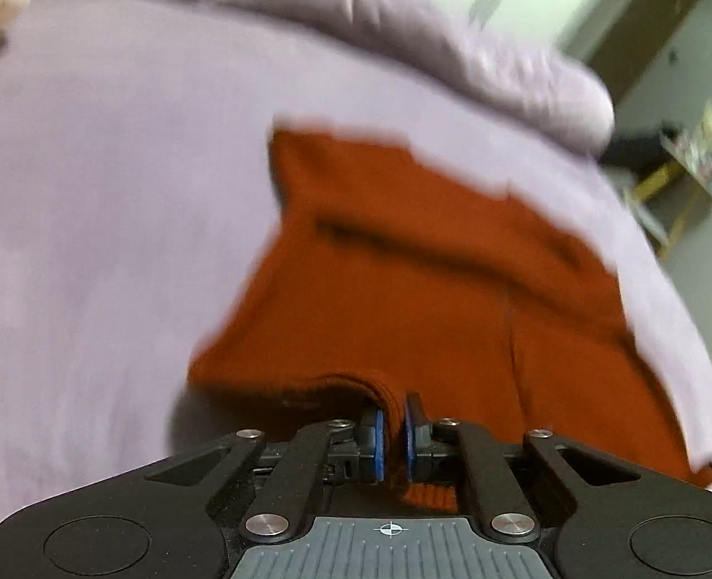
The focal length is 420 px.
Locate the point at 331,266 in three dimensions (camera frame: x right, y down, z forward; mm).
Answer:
(-19, -17, 313)

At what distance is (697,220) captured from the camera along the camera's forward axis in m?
1.728

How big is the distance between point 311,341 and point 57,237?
195 mm

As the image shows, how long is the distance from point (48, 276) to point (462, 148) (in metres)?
0.587

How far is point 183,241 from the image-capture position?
0.281 meters

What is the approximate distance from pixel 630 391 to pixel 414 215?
30.3 cm

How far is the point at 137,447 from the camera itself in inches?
7.03

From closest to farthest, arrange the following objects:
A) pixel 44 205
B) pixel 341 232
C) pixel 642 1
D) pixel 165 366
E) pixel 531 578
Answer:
pixel 531 578
pixel 165 366
pixel 44 205
pixel 341 232
pixel 642 1

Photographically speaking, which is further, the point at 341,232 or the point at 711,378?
the point at 711,378

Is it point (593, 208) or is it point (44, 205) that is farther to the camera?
point (593, 208)

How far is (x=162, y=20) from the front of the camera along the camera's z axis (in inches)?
22.31

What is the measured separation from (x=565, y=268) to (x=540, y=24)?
199.1cm

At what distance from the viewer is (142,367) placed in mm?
207

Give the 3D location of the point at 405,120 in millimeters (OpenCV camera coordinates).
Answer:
(73, -262, 605)

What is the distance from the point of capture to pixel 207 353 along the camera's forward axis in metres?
0.223

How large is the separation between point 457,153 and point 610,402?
420 millimetres

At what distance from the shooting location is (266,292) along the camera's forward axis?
275mm

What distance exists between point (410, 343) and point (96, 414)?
0.687 ft

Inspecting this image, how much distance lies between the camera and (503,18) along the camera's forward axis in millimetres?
1738

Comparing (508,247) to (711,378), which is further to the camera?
(711,378)

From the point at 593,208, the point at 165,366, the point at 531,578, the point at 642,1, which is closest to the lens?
the point at 531,578

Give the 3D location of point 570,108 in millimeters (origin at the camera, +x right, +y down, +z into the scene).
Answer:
(521, -455, 863)

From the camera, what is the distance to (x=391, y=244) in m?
0.352
